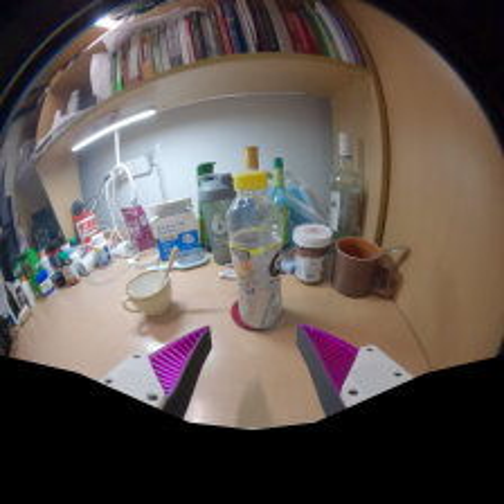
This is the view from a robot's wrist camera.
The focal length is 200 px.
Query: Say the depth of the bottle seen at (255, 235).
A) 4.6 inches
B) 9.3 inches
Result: B)
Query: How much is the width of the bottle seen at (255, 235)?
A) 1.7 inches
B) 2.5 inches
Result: B)
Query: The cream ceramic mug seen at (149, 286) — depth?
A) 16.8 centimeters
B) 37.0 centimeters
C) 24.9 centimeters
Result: B)
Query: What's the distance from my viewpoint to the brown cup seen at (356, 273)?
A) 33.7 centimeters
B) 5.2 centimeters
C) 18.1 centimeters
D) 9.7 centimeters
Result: A)
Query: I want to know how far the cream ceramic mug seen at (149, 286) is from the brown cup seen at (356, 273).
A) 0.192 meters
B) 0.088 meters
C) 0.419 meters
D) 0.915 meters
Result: C)
